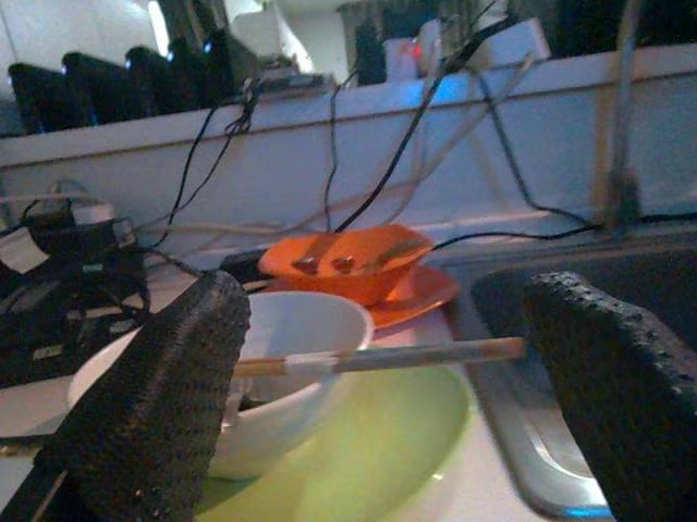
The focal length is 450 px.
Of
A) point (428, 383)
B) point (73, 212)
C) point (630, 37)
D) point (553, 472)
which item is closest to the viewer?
point (553, 472)

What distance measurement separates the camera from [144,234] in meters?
0.651

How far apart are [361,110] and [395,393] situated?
1.322 feet

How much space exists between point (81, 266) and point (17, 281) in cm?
6.7

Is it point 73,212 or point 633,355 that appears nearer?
point 633,355

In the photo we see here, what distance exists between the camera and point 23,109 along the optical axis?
65.9 centimetres

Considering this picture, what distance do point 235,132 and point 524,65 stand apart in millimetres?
348

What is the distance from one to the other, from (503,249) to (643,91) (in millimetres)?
266

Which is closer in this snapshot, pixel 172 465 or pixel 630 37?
pixel 172 465

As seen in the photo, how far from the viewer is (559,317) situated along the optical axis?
8.6cm

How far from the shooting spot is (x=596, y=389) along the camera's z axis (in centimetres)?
7.4

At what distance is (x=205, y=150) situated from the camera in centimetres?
60.7

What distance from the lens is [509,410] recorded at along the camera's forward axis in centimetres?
26.5

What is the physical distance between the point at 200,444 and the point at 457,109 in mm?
563

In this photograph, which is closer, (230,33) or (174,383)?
(174,383)

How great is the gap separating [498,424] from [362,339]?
0.329ft

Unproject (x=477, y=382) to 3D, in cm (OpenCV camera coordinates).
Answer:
(8.7, 8.4, 29.9)

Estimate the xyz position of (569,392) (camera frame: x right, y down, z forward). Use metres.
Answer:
(0.042, 0.025, 0.084)

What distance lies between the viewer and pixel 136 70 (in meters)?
0.640

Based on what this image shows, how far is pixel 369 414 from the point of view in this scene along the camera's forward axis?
10.54 inches

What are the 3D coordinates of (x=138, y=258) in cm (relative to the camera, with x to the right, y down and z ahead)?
(-29.6, -0.2, 61.7)

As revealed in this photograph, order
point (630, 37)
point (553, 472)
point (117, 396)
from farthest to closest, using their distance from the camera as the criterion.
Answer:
point (630, 37), point (553, 472), point (117, 396)

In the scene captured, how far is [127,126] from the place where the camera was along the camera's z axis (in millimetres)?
611
